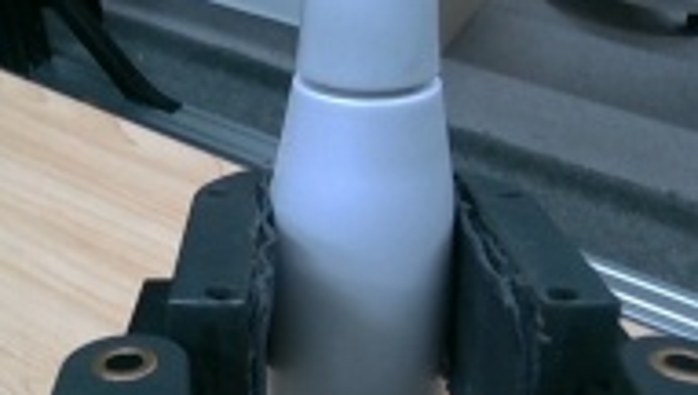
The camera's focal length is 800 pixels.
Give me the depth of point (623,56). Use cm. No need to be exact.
Around 166 centimetres

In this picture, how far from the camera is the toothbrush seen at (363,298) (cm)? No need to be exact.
Around 9 centimetres

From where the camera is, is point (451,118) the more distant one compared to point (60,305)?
Yep

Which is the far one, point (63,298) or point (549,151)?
Point (549,151)

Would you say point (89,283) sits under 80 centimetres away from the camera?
Yep

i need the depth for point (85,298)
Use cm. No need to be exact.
Around 41 centimetres

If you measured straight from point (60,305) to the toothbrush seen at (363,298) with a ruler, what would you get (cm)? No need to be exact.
Around 36 centimetres

